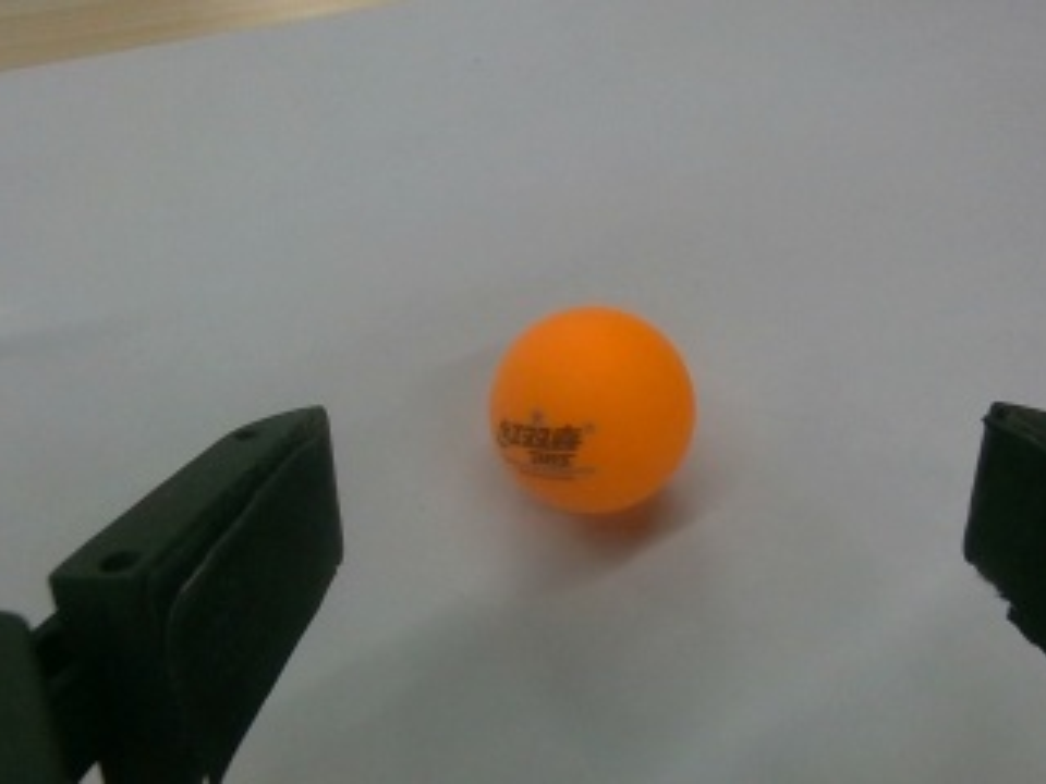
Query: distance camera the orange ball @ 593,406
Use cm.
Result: 12.3 cm.
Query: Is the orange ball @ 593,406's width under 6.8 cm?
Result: Yes.
